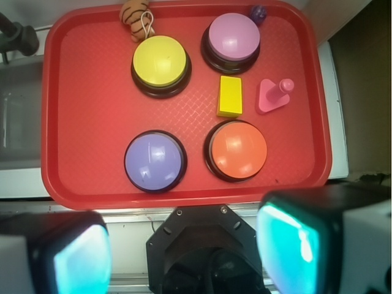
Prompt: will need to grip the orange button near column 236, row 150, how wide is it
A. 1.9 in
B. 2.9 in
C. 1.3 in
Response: B. 2.9 in

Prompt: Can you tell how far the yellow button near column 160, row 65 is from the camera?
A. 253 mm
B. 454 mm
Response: A. 253 mm

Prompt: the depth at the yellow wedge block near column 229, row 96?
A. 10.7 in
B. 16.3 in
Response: A. 10.7 in

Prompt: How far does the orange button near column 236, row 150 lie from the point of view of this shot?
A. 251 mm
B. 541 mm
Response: A. 251 mm

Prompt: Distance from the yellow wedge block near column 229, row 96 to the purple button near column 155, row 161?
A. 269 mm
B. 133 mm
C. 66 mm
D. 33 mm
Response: B. 133 mm

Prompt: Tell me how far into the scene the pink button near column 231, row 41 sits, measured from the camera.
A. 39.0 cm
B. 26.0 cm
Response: B. 26.0 cm

